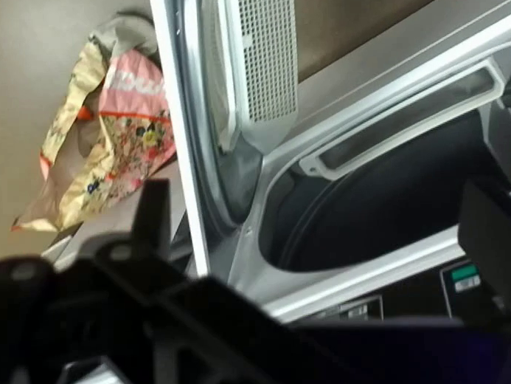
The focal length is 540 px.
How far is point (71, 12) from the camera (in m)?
1.476
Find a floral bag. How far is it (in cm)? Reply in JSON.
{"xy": [134, 147], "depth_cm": 151.1}
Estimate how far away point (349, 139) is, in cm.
107.3
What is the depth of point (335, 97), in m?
1.111
